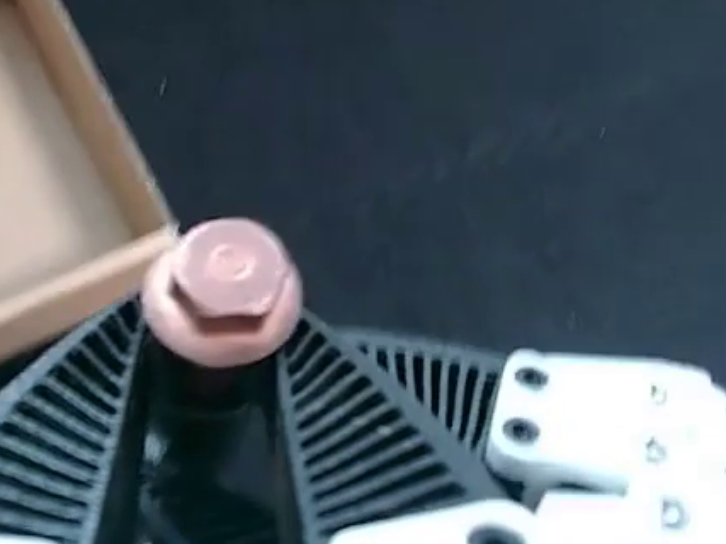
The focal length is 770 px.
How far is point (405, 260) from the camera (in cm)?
28.6
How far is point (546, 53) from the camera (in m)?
0.348
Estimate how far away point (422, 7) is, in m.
0.342
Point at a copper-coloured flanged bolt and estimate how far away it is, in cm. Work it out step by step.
Position in the image: (223, 294)
Edges: (177, 246), (275, 350)
Size in pixels = √((275 − 177)² + (350 − 246)²) = 143 px
Real size ≈ 2.0 cm
Depth = focal length × real size / size in pixels = 770 × 2.0 / 143 = 10.8 cm
